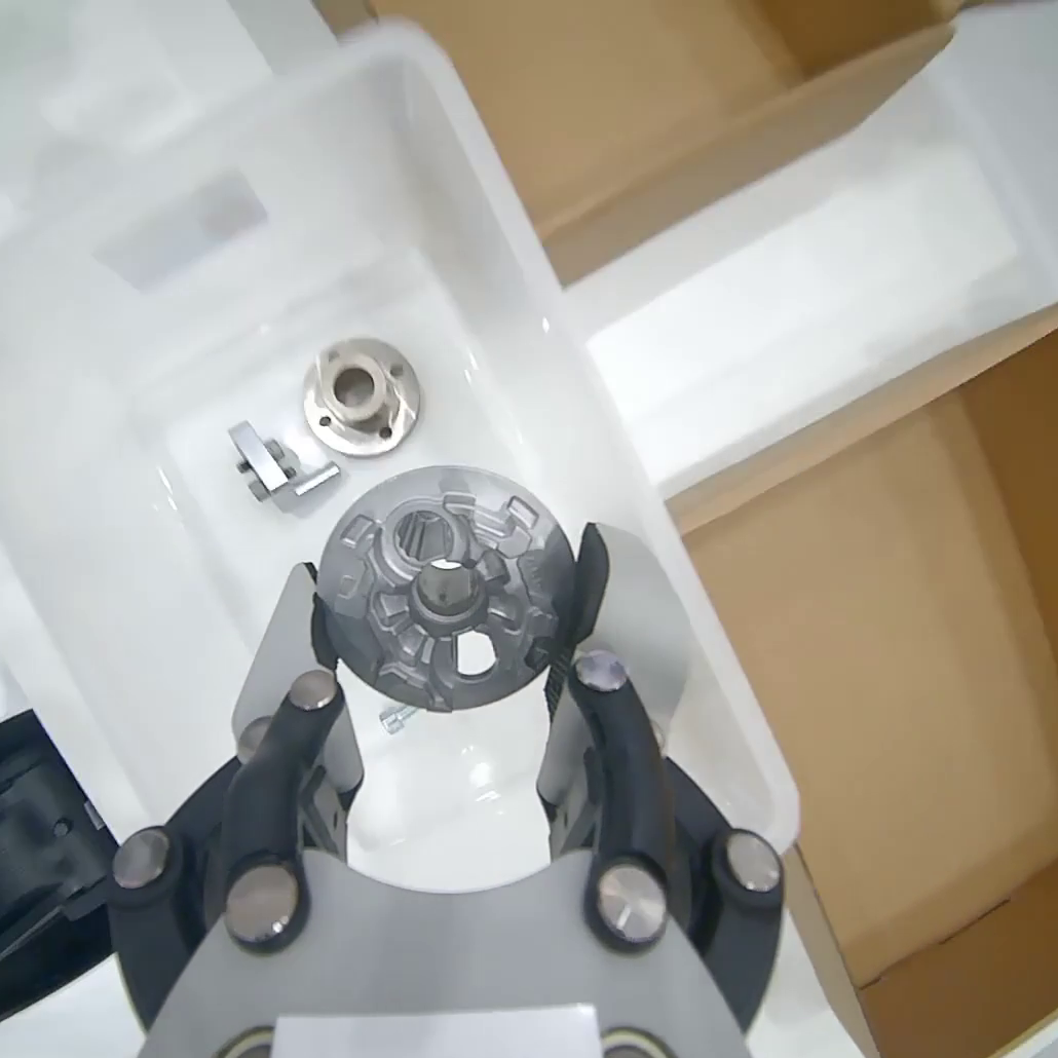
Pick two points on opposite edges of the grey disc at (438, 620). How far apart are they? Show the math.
True size ~ 5.7 cm
Opposite edges: (422, 708), (467, 467)
Size in pixels = sqrt((467 - 422)**2 + (708 - 467)**2) = 245 px
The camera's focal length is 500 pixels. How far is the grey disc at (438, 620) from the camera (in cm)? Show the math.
Distance from the camera = focal length * true size / size in pixels = 500 * 5.7 / 245 = 11.6 cm
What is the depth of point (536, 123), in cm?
23.9
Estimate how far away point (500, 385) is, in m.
0.24
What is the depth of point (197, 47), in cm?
23.2
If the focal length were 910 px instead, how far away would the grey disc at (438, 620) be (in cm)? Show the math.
Distance from the camera = focal length * true size / size in pixels = 910 * 5.7 / 245 = 21.2 cm
